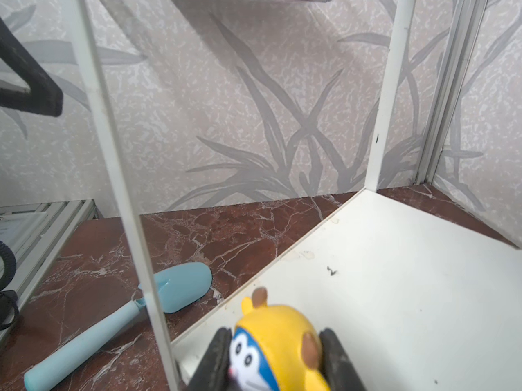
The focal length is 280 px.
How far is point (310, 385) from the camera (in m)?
0.07
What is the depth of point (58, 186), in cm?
52.4
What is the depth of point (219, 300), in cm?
35.2
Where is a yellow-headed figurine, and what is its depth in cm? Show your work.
Position in the image: (277, 378)
Edges: (229, 366), (321, 348)
Span in pixels = √((321 − 229)² + (366 − 348)²) = 94 px
Real span ≈ 2.6 cm
Depth = focal length × real span ÷ span in pixels = 280 × 2.6 ÷ 94 = 7.7 cm
